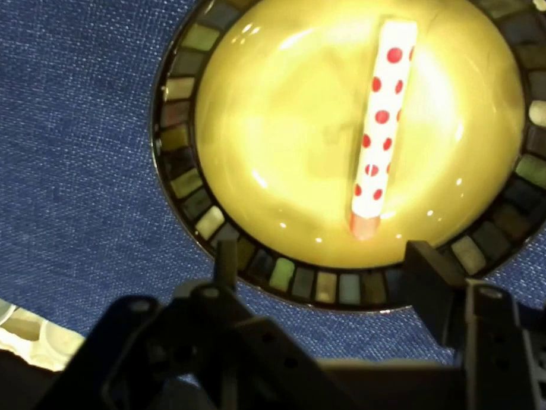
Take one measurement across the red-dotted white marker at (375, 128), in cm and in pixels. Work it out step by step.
Physical size ~ 1.8 cm
Endpoints: (363, 126), (396, 132)
Size in the image = sqrt((396 - 363)**2 + (132 - 126)**2) = 34 px
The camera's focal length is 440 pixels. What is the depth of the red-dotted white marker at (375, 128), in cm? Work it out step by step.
Depth = focal length * physical size / size in the image = 440 * 1.8 / 34 = 23.3 cm
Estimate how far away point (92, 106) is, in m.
0.291
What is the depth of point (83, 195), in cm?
33.3
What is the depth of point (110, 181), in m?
0.320
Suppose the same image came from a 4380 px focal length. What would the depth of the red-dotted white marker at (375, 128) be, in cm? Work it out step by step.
Depth = focal length * physical size / size in the image = 4380 * 1.8 / 34 = 231.9 cm
